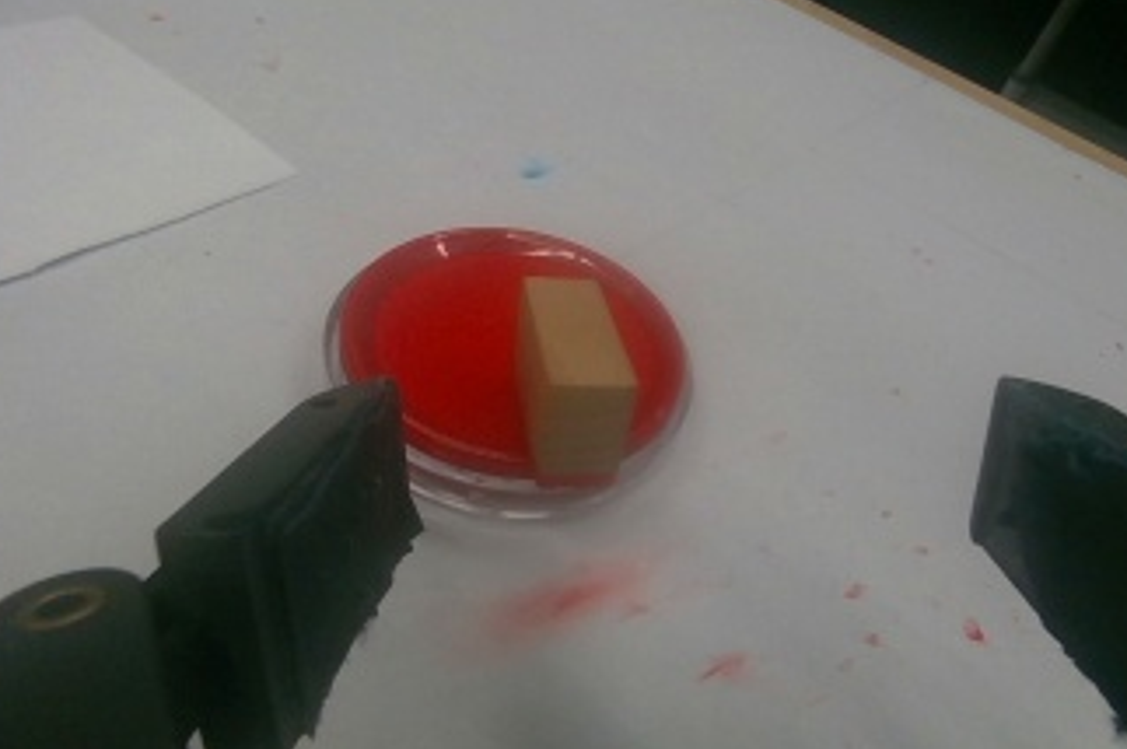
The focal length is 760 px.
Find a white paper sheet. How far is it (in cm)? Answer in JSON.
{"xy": [57, 148], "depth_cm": 19.5}
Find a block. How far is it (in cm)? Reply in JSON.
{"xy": [579, 383], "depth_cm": 12.4}
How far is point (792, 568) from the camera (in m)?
0.16
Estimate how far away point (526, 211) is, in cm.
22.9
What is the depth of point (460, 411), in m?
0.15
